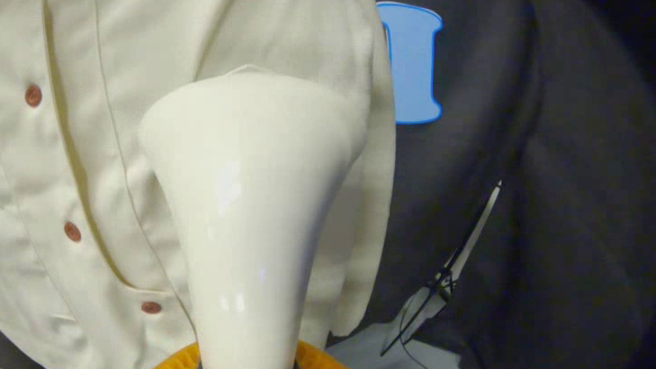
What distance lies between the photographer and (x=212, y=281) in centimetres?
8.6

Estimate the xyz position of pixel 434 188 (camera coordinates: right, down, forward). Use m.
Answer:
(0.255, 0.004, 0.673)

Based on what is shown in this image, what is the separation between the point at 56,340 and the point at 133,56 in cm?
32.1

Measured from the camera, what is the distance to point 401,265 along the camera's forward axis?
83.7 cm

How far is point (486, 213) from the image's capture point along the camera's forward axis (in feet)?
2.717

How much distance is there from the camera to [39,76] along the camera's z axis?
89 mm

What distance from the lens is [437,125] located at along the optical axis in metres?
0.611

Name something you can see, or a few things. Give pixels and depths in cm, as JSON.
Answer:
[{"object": "garment steamer", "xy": [250, 229], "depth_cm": 8.8}, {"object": "cream shirt", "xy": [49, 157], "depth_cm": 11.0}, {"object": "red buttons", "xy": [34, 96], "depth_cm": 9.4}]

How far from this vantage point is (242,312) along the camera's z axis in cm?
8.4

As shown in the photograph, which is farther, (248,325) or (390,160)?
(390,160)

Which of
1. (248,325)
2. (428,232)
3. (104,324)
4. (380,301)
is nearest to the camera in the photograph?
(248,325)

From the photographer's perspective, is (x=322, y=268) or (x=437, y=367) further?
(x=437, y=367)

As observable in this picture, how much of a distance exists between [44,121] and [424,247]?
872mm

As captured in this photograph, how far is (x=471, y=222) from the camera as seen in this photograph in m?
0.827

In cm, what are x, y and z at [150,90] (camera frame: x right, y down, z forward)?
(-8.1, -5.6, 11.8)

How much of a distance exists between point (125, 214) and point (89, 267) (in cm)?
6.6

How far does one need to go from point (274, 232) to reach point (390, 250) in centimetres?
72.9

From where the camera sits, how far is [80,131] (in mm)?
114
